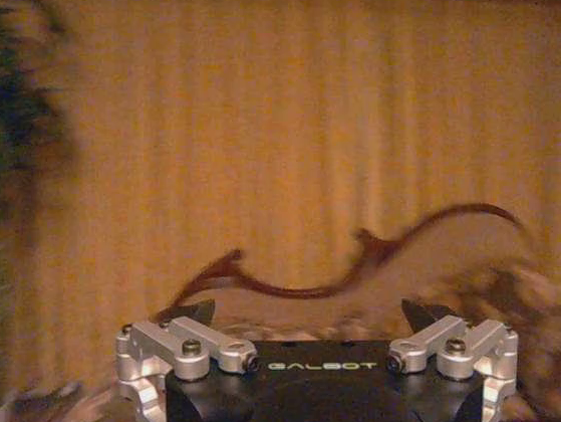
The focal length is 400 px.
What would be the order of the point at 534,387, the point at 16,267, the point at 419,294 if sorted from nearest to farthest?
the point at 534,387 → the point at 419,294 → the point at 16,267

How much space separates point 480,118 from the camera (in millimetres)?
1942

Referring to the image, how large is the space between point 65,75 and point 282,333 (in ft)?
4.784

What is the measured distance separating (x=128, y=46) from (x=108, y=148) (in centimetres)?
46.6

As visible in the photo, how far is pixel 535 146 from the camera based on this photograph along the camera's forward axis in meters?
1.965

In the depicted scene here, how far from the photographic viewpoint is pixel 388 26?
1.890 metres

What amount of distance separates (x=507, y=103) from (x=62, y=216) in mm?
2196

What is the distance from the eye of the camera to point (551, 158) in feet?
6.474

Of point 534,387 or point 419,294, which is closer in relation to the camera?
point 534,387

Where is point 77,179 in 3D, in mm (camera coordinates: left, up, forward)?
(908, 142, 1784)

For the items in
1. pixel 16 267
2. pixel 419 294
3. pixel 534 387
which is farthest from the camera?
pixel 16 267

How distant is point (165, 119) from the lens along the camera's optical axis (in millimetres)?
1812

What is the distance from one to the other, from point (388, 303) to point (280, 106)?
102.0 cm

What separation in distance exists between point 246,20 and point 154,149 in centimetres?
73.4

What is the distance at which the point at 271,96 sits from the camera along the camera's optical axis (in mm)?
1852

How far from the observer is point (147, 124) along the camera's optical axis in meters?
1.808

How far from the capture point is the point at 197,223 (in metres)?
1.844

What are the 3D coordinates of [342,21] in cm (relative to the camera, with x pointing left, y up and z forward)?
(-29.6, 89.9, 187.1)

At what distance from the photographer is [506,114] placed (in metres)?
1.949

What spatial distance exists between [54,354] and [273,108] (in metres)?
1.508

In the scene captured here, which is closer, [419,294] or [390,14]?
[419,294]

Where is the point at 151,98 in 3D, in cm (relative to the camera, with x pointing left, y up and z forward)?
(58.6, 50.8, 180.4)
